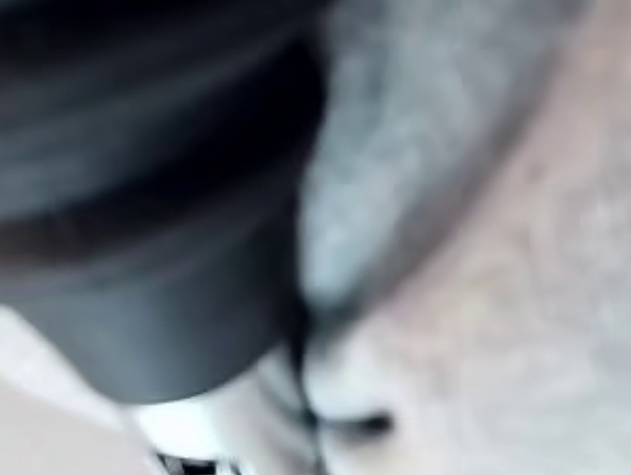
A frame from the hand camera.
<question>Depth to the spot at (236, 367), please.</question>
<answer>Looks like 7.4 cm.</answer>
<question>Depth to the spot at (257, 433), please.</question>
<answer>Looks like 8.0 cm.</answer>
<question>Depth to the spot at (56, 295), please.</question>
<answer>Looks like 6.0 cm.</answer>
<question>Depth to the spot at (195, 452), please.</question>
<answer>Looks like 8.0 cm.</answer>
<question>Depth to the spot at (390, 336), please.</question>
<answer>Looks like 7.1 cm.</answer>
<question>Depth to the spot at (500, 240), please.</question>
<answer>Looks like 6.2 cm.</answer>
